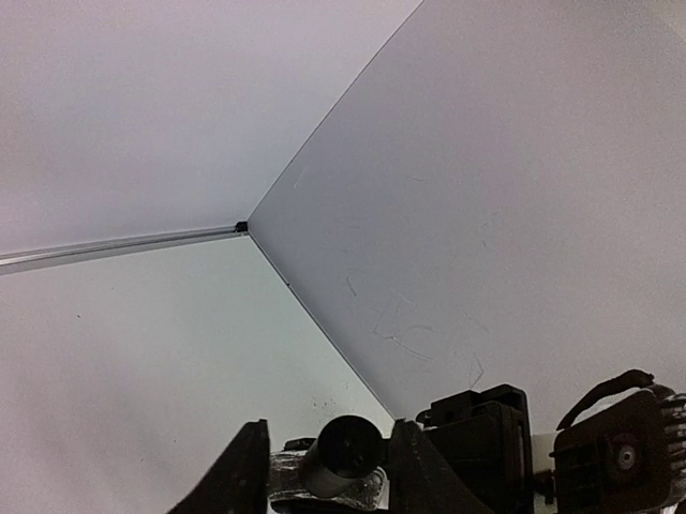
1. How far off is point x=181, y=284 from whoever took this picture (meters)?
0.630 m
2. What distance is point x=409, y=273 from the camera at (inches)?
28.1 in
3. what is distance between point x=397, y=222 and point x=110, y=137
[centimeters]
53.4 cm
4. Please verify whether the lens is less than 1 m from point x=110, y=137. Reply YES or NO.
YES
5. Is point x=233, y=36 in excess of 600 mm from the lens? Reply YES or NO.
NO
